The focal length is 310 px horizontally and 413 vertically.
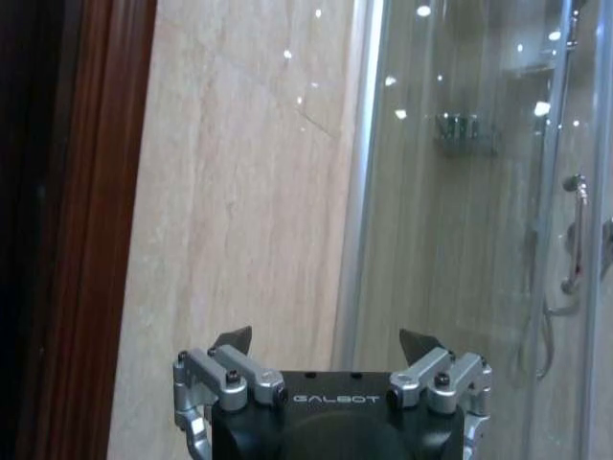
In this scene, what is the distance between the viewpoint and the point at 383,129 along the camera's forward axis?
0.786 m

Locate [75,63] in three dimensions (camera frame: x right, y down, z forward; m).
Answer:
(-0.246, -0.132, 0.325)

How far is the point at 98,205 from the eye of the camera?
1.080 ft

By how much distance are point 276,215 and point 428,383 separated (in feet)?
1.536

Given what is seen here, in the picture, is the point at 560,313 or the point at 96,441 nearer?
the point at 96,441

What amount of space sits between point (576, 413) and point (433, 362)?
59.9cm

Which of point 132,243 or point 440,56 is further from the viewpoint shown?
point 440,56

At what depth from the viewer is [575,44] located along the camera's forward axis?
0.569 meters

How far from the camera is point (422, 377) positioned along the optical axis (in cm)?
12.8

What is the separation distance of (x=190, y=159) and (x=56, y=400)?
0.250 metres

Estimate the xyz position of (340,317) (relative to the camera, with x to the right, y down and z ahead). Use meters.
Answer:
(0.073, 0.157, 0.769)

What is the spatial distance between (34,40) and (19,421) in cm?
30.7

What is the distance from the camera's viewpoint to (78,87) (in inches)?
12.68

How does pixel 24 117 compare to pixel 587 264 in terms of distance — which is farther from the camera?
pixel 587 264

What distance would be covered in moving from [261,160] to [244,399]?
44.4cm

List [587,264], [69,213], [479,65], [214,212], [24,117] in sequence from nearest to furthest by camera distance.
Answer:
[69,213], [24,117], [214,212], [587,264], [479,65]

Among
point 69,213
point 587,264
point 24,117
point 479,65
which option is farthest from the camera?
point 479,65

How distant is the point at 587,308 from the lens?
54.5 cm

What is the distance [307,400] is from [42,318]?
1.111 ft

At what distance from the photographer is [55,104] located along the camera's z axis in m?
0.329

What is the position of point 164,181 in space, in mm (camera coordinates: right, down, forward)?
(-190, -49, 404)

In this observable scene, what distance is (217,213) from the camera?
473 mm

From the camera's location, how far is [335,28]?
0.694m
